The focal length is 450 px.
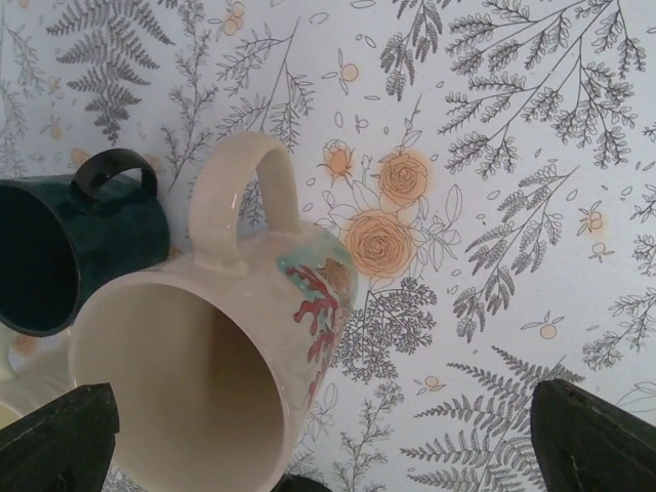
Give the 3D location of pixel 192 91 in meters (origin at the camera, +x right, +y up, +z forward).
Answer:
(-0.085, 0.096, 0.273)

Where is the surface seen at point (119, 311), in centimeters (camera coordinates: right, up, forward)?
(-7.9, -2.5, 16.5)

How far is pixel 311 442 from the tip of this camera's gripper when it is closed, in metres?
0.240

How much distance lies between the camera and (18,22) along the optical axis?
0.298 metres

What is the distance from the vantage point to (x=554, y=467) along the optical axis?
8.7 cm

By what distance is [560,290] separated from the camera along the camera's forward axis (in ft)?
0.789

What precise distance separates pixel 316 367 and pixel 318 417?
0.500ft

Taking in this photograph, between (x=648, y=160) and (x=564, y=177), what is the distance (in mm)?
36

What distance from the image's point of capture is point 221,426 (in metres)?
0.195

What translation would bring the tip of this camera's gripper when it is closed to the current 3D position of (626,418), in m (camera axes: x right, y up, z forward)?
(0.050, 0.006, -0.023)

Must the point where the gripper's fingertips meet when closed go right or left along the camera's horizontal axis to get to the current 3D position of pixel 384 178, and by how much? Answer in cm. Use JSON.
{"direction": "right", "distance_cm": 3.3}

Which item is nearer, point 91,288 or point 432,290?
point 91,288

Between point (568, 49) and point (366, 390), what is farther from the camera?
point (366, 390)

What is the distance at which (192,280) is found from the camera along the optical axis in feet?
0.468

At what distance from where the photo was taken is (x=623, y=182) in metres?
0.220

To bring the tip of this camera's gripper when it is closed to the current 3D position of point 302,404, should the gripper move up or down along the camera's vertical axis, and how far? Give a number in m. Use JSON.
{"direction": "down", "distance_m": 0.020}

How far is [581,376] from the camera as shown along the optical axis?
248 mm

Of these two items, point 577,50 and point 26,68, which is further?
point 26,68

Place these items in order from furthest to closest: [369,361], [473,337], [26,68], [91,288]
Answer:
[26,68]
[369,361]
[473,337]
[91,288]

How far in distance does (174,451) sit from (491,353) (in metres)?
0.178

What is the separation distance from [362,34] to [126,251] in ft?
0.596

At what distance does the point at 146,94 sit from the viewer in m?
0.283

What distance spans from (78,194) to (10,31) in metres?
0.170

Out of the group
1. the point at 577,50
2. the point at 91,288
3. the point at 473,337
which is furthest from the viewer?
the point at 473,337

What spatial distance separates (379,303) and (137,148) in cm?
19.1

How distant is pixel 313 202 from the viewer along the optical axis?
0.880 ft

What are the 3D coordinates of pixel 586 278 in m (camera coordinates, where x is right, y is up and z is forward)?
(0.135, -0.017, 0.235)
